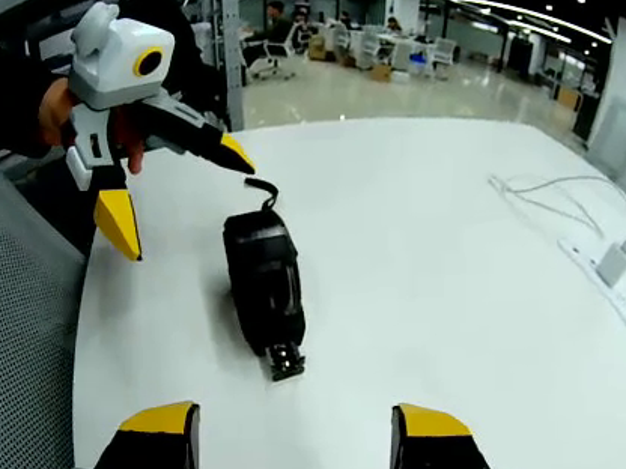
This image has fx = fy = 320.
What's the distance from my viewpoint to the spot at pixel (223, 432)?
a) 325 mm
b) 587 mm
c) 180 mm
c)
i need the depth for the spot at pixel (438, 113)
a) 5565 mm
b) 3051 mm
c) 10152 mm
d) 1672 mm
b)
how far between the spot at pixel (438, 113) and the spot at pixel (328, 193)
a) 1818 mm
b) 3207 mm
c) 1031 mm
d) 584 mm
b)
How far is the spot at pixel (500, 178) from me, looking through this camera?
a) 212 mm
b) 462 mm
b)
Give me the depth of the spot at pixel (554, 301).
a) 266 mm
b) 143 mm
a)
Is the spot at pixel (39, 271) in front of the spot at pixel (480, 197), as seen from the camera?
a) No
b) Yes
b)
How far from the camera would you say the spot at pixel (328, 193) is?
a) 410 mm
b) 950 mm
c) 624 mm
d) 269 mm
a)
